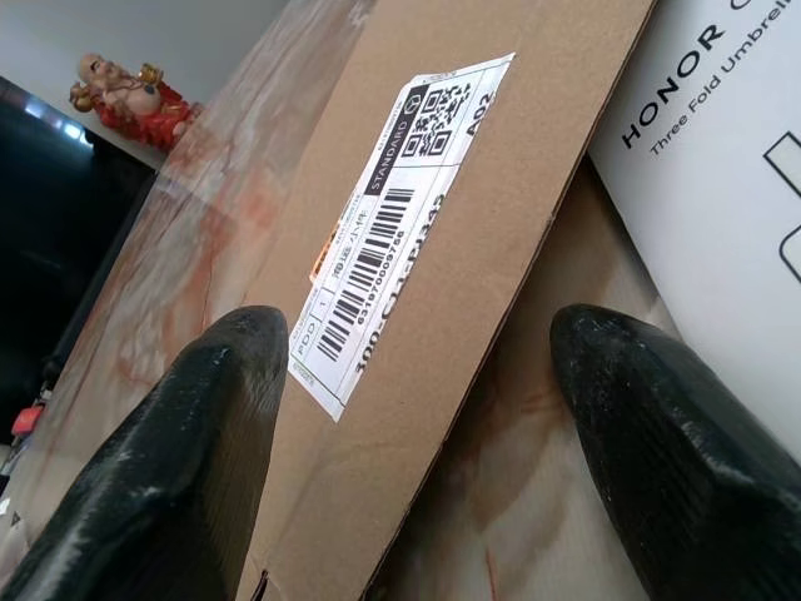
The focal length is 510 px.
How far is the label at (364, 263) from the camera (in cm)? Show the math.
Actual size ≈ 10.6 cm
Endpoints: (305, 390), (456, 71)
Size in the image = √((456 − 305)² + (390 − 71)²) = 353 px
Depth = focal length × actual size / size in the image = 510 × 10.6 / 353 = 15.3 cm
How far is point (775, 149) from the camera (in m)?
0.079
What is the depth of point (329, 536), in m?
0.110
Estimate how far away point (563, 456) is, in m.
0.097
